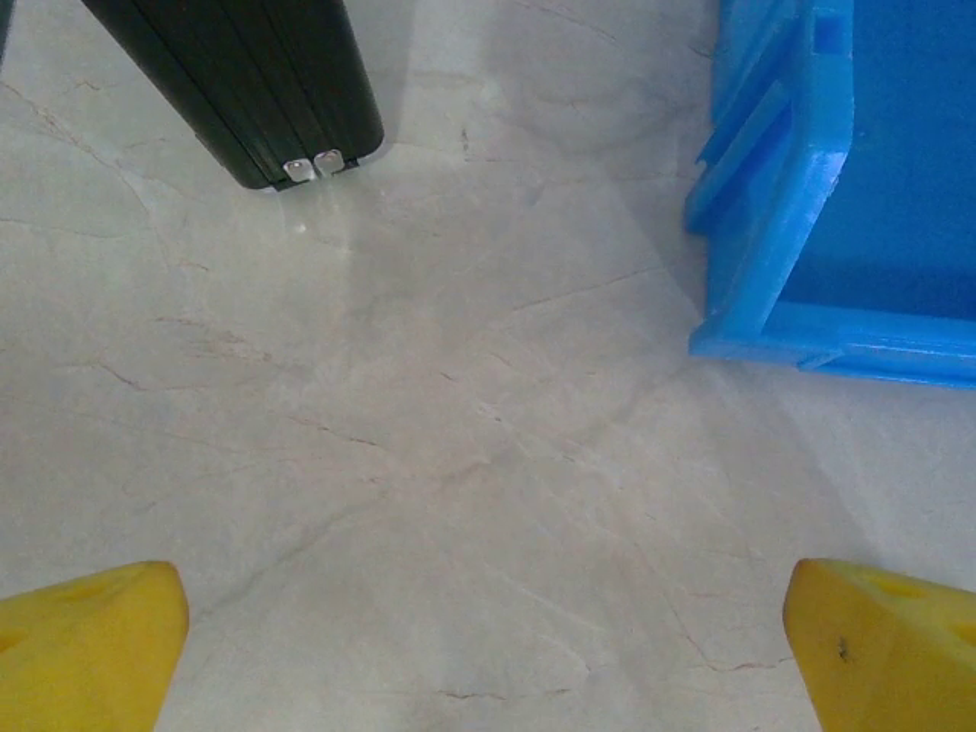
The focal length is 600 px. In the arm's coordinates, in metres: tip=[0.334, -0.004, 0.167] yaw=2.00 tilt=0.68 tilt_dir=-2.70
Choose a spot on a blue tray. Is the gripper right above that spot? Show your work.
Blue tray: pixel (859, 263)
Where the gripper would land: (486, 542)
Offset right in the picture ≈ 0.159 m
Offset up in the picture ≈ 0.112 m
Picture right, in the arm's axes = (cos(yaw), sin(yaw)) = (cos(2.00), sin(2.00)) = (-0.416, 0.909)
Picture up, in the arm's axes = (-sin(yaw), cos(yaw)) = (-0.909, -0.416)
Move = offset right · picture right + offset up · picture up = 0.159 · (-0.416, 0.909) + 0.112 · (-0.909, -0.416) = (-0.168, 0.098) m
Goal = tip + move = (0.334, -0.004) + (-0.168, 0.098) = (0.166, 0.094) m
Length of the move = √((-0.168)² + 0.098²) = 0.194 m
Lined up (within 0.02 m)? 0.194 ≥ 0.02, so no
